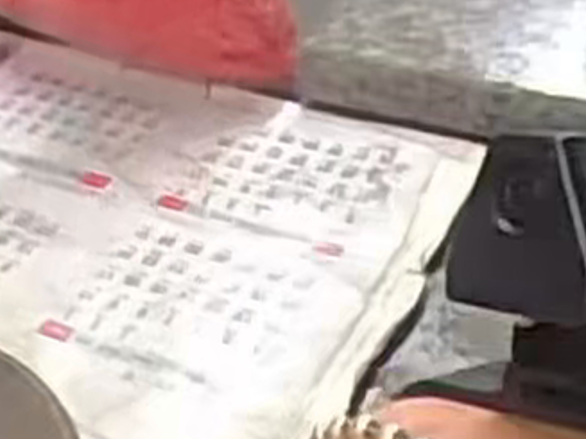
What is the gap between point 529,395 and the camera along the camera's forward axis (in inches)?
9.53

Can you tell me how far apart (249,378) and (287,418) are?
0.016 metres

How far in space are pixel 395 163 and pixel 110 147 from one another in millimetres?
96

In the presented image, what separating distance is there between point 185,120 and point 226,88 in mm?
21

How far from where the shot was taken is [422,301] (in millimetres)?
408

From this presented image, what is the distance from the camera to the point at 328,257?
421 millimetres

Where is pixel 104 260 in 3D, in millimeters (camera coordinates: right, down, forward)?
(-56, 12, 416)

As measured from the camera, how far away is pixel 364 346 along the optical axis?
39.4 centimetres

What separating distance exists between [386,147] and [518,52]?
5.7 cm

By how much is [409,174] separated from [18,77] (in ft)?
0.501

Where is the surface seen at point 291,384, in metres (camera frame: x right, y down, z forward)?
(-0.001, 0.044, 0.378)

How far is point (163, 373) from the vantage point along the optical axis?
0.375 meters

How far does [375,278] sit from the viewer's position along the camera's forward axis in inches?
16.34

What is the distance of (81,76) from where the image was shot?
20.09 inches

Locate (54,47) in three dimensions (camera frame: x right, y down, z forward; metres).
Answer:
(-0.089, -0.064, 0.517)

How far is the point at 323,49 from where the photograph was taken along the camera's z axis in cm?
48.7

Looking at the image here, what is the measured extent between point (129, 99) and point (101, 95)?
1.0 centimetres

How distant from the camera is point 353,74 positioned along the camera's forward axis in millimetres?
483
